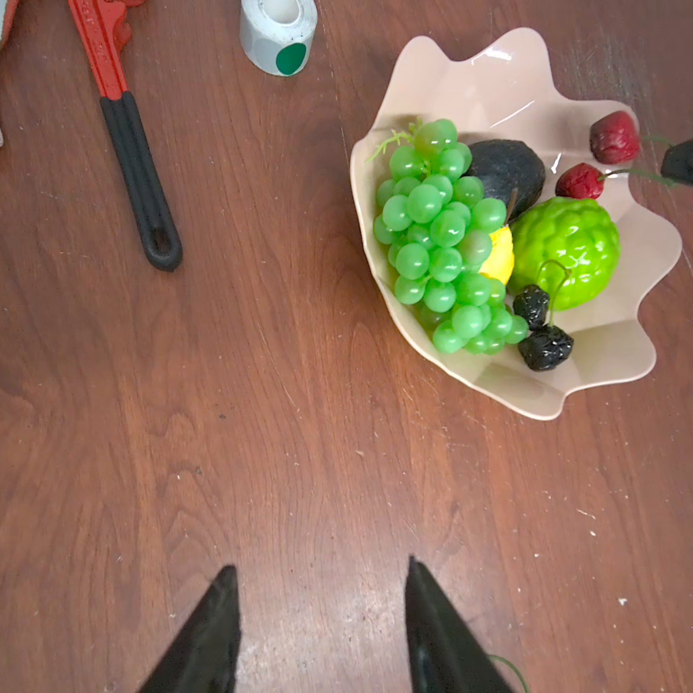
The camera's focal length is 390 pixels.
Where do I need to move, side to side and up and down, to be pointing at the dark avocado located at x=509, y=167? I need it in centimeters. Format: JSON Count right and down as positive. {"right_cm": 13, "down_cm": -8}
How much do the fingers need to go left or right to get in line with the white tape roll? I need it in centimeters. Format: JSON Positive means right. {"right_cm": -3}
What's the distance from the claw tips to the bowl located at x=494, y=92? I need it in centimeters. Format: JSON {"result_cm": 36}
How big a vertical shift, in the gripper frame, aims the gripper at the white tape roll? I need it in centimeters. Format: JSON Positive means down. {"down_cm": -16}
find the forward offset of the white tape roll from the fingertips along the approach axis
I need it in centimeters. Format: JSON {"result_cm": 29}
